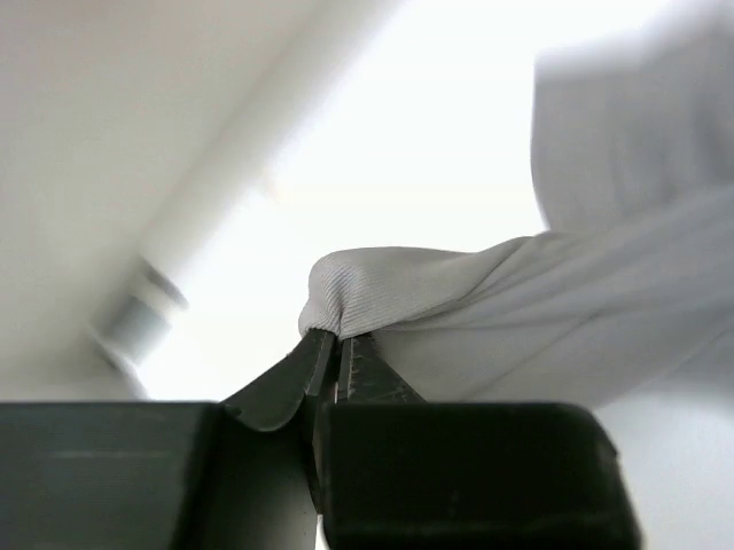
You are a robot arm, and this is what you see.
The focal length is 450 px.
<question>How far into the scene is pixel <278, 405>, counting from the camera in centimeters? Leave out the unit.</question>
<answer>7.8</answer>
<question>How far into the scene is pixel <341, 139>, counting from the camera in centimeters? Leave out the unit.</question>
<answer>39.6</answer>
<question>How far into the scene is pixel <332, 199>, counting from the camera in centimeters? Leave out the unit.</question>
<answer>40.2</answer>
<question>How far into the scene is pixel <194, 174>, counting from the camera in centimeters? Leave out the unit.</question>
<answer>38.5</answer>
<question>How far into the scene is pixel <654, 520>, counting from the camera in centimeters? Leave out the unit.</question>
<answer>31.5</answer>
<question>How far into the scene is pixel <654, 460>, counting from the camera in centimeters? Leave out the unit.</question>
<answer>31.3</answer>
